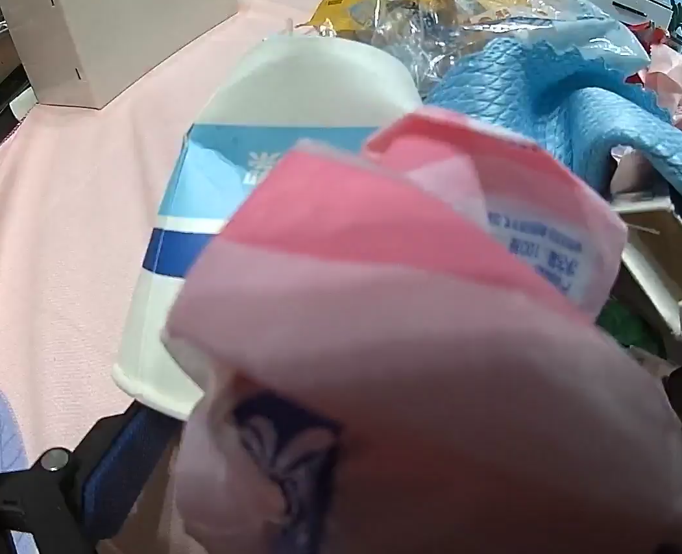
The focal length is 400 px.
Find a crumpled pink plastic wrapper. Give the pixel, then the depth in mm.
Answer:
[426, 433], 48 mm

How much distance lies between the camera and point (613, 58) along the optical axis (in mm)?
112

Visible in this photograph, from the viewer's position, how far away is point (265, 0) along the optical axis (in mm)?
346

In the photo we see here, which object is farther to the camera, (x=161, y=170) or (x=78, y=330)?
(x=161, y=170)

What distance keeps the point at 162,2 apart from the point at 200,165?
24.4 centimetres

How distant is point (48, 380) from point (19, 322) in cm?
4.0

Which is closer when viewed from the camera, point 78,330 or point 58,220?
point 78,330

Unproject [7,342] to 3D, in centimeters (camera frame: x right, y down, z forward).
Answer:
(-15.5, 3.2, 13.5)

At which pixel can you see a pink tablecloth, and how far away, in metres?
[37, 251], 0.165 metres

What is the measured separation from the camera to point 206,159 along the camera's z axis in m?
0.105

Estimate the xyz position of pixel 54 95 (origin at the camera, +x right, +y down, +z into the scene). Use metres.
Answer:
(-0.240, -0.149, 0.242)

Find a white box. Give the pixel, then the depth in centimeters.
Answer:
(115, 17), 20.1 centimeters

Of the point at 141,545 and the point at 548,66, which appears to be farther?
the point at 548,66

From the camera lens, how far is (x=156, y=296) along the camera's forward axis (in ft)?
0.313

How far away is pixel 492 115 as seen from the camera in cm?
10.5

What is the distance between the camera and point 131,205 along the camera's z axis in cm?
18.0

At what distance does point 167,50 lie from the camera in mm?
264

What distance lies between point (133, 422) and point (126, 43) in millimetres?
270

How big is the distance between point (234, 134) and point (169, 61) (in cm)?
24.3

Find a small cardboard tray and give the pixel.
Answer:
(679, 270)

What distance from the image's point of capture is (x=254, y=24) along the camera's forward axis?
306 mm
